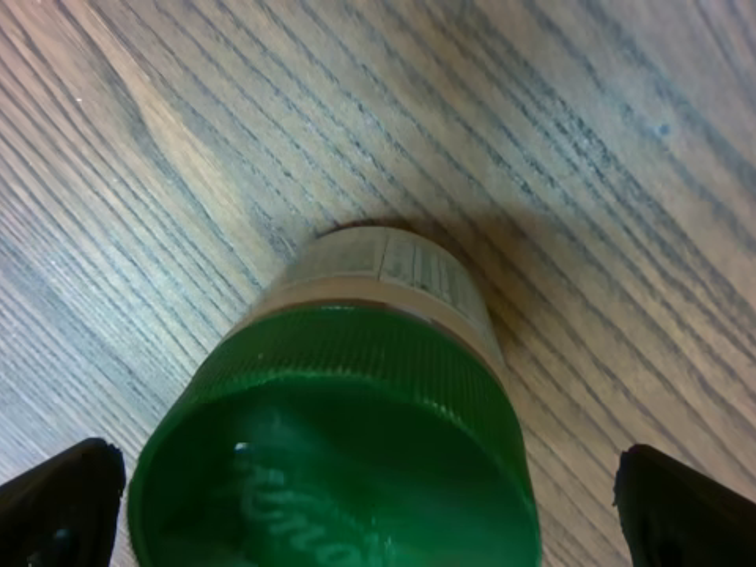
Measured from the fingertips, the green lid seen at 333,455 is 2.5 cm away.
